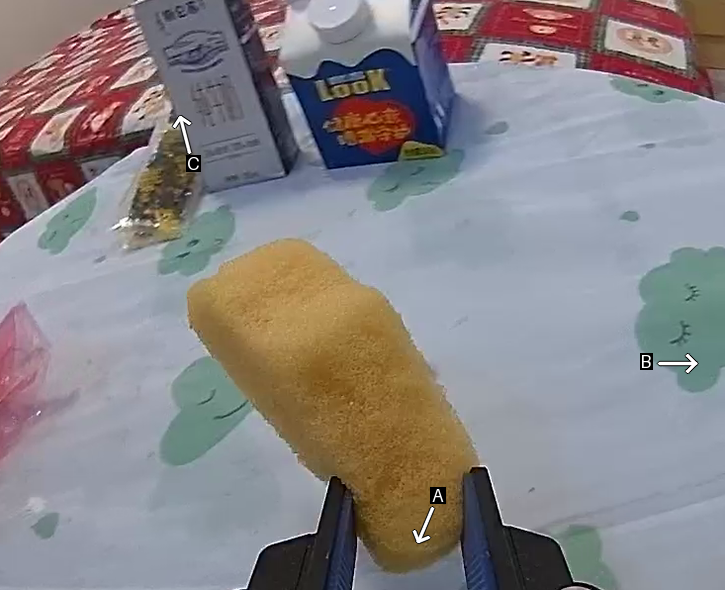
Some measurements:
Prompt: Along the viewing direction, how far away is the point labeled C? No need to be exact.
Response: 341 mm

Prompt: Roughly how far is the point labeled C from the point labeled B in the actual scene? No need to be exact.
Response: 300 mm

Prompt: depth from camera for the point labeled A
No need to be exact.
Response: 110 mm

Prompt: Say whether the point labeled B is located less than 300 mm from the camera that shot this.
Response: yes

